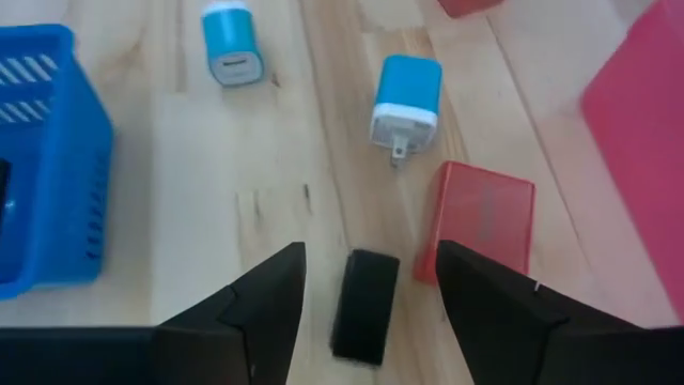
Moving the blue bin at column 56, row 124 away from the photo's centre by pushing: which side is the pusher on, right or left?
right
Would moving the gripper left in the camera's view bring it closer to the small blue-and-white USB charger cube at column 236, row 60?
yes
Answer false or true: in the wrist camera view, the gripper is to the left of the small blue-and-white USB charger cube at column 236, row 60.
false
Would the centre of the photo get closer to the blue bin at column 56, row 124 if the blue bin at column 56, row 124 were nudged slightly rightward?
yes
